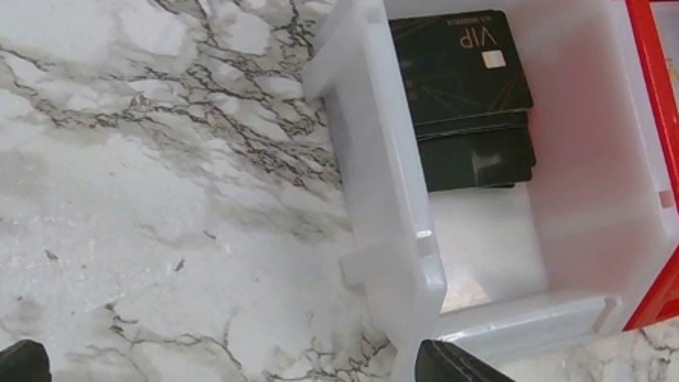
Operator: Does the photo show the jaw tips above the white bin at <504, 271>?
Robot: No.
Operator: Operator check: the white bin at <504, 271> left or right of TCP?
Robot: Right.
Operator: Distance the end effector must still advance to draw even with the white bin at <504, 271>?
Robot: 13.2 centimeters.
